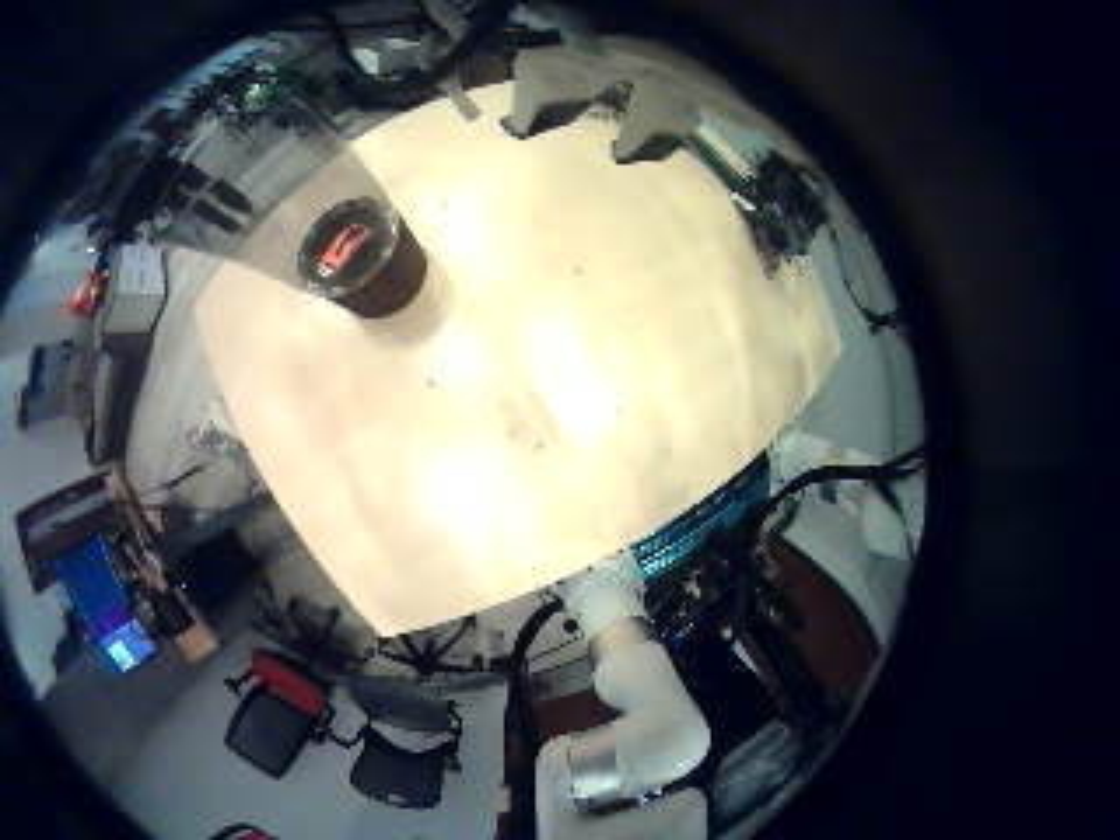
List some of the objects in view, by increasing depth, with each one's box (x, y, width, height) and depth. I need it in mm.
red object: [315, 224, 56, 52], 150 mm
dark round container: [298, 200, 129, 118], 168 mm

